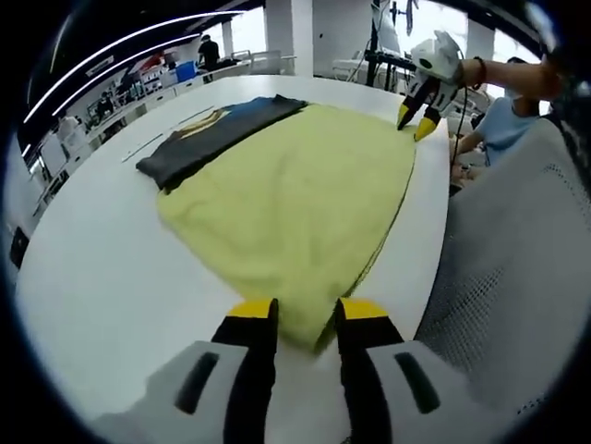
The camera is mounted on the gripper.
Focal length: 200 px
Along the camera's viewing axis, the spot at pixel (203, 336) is 4.2 inches out.
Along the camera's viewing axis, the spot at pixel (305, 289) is 5.0 inches out.
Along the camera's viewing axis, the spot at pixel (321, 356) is 3.9 inches out.
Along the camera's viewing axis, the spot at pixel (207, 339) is 4.1 inches out.
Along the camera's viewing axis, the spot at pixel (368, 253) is 5.7 inches out.
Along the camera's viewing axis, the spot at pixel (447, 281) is 4.7 inches out.
